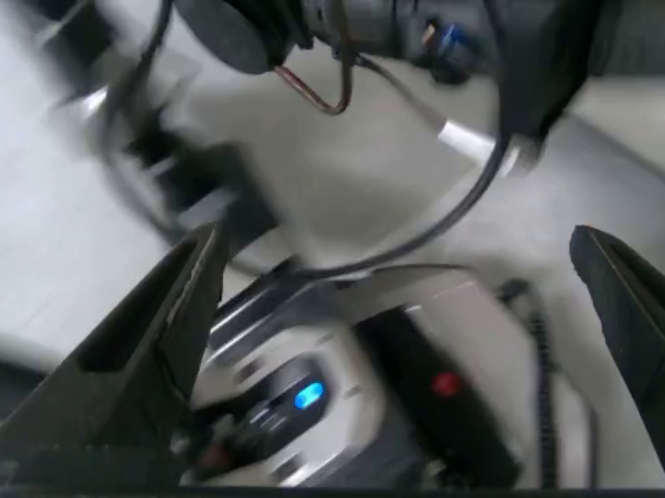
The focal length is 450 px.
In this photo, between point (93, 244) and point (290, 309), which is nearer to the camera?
point (290, 309)

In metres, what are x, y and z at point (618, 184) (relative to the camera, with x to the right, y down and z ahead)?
(0.514, -0.116, 0.767)

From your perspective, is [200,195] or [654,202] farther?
[654,202]

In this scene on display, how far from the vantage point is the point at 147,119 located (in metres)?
0.475

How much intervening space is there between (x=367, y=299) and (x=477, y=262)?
280 millimetres

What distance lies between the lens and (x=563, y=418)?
48.3 centimetres

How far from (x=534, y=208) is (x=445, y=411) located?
18.64 inches

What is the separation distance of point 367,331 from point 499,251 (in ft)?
1.135

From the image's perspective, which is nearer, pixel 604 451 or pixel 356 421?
pixel 356 421

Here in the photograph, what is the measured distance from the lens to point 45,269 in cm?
80.4

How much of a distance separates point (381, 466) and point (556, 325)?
50.0 cm

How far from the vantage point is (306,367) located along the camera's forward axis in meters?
0.421

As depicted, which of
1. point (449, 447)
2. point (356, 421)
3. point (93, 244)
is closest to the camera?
point (356, 421)

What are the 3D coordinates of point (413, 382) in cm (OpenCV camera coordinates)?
(10.9, 17.8, 59.4)

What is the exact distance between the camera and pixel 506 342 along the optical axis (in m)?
0.551

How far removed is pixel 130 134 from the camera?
47.1 cm

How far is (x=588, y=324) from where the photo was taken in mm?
708

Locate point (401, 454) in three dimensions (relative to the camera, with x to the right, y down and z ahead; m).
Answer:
(0.057, 0.168, 0.365)

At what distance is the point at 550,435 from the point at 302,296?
314mm

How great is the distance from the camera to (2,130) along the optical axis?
672 millimetres

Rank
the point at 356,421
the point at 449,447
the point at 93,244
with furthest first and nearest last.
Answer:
1. the point at 93,244
2. the point at 449,447
3. the point at 356,421

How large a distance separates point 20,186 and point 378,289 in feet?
1.851

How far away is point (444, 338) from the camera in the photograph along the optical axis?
1.967 feet
